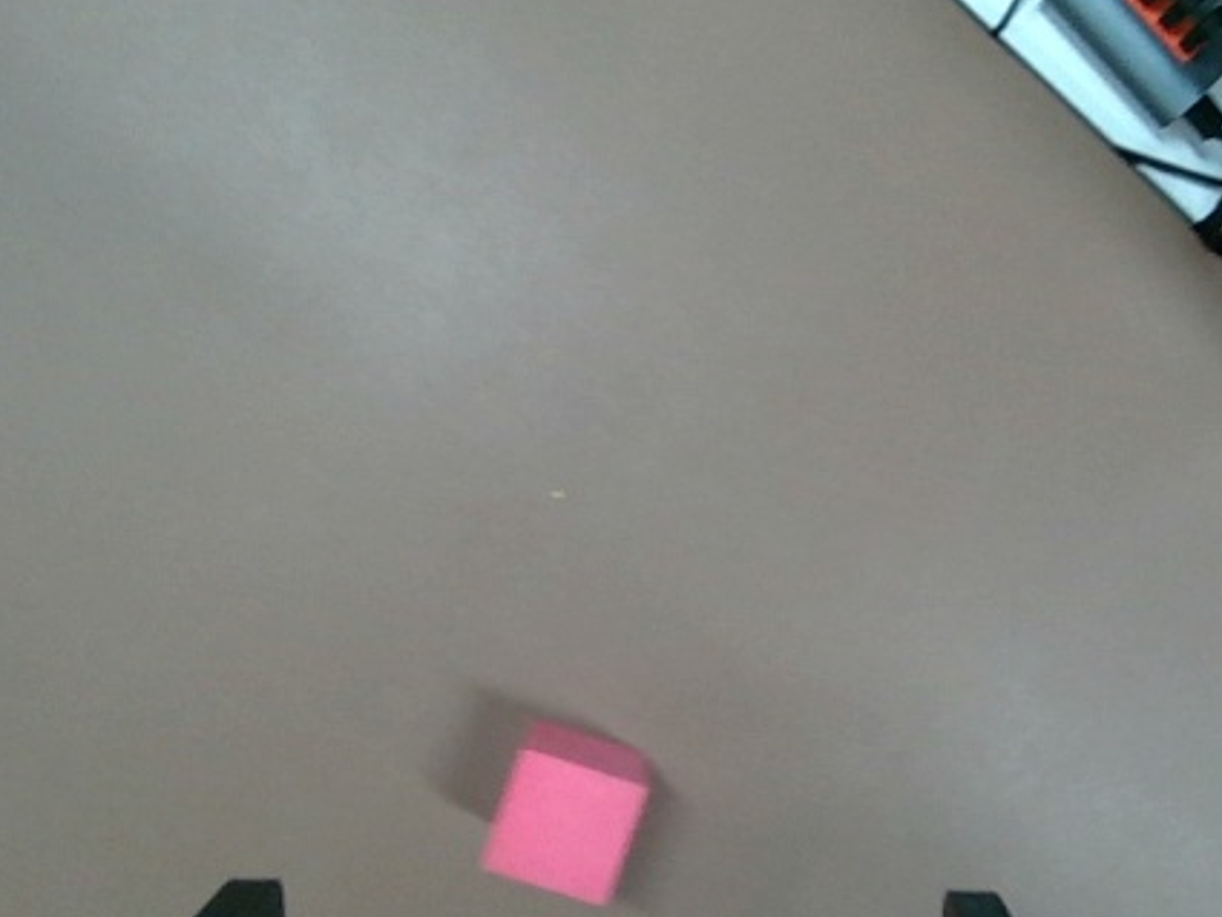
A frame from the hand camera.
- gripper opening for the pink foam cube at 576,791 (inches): 2.5
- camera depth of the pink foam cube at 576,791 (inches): 20.0
